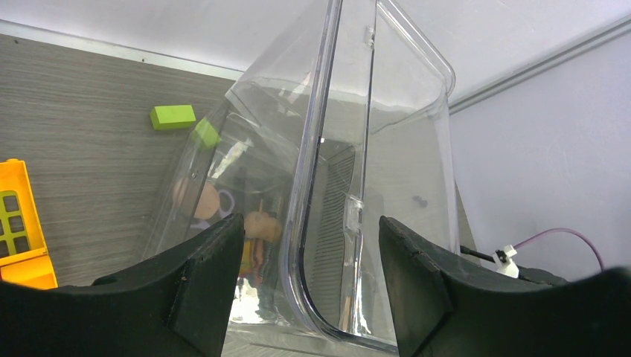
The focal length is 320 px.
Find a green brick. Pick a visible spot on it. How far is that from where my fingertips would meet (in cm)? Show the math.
Where the fingertips would meet: pixel (309, 219), depth ≈ 14.9 cm
Green brick: pixel (172, 117), depth ≈ 42.7 cm
Ahead = object depth - fingertip depth = 42.7 - 14.9 = 27.8 cm
Right of the fingertips ≈ -18.8 cm
Down from the fingertips ≈ -10.2 cm
Total distance = √(ahead² + right² + down²) = √(27.8² + (-18.8)² + (-10.2)²) = 35.1 cm
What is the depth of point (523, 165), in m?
0.856
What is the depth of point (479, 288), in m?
0.061
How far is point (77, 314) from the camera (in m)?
0.049
